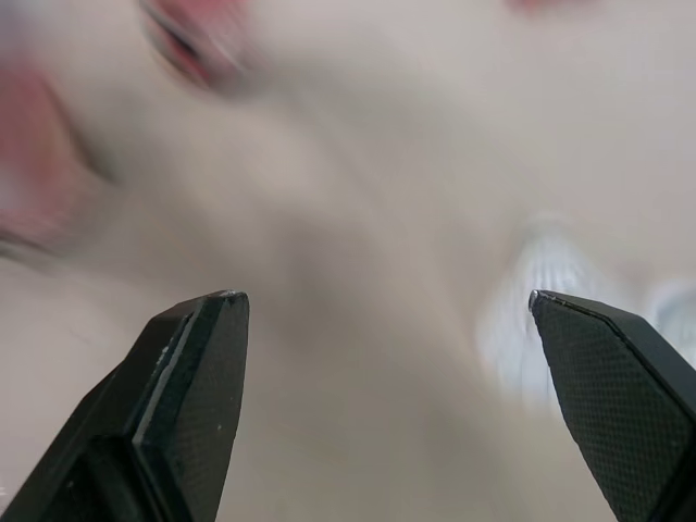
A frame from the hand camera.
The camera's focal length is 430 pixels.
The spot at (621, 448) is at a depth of 70 millimetres.
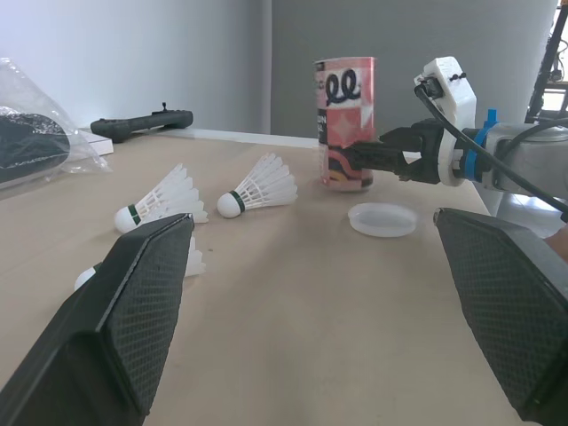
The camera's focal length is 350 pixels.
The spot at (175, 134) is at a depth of 768 millimetres.
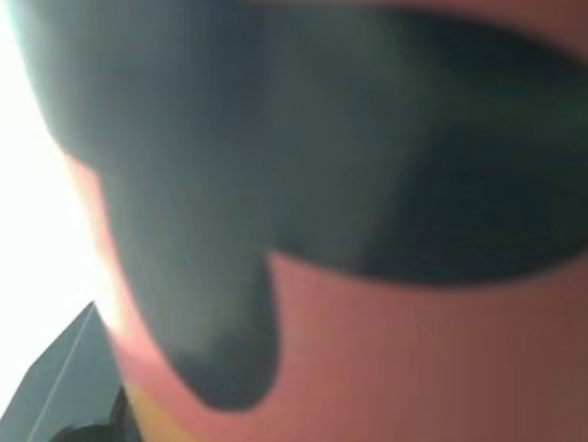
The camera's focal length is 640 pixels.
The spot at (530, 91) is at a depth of 38 millimetres.
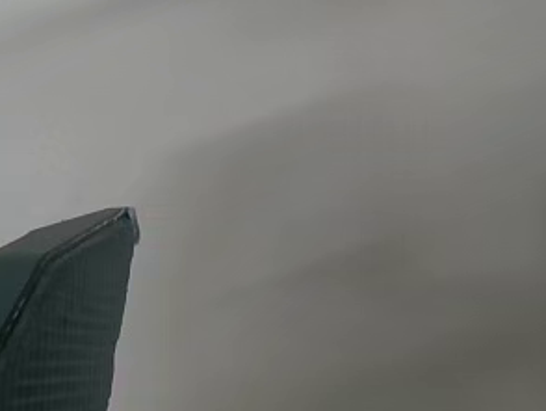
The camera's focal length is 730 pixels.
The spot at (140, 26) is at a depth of 138 millimetres.
